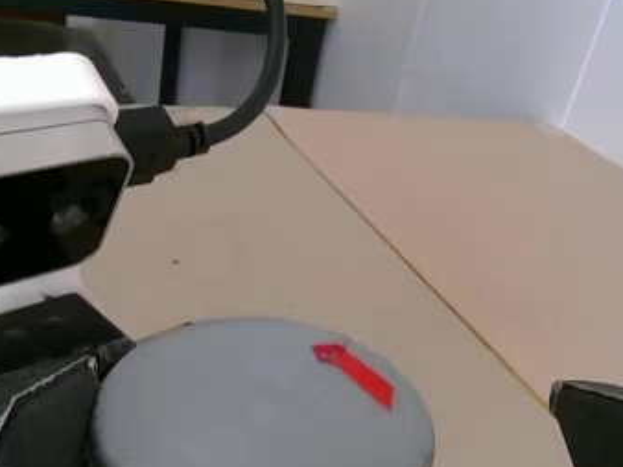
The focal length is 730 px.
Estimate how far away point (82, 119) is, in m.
0.143
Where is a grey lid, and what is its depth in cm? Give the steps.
Pixel: (264, 423)
Endpoints: (94, 453), (434, 453)
Size in pixels = 434 - 94 = 340 px
Actual size ≈ 4.4 cm
Distance = focal length × actual size / size in pixels = 730 × 4.4 / 340 = 9.4 cm
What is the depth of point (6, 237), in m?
0.148
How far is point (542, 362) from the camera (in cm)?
42.9
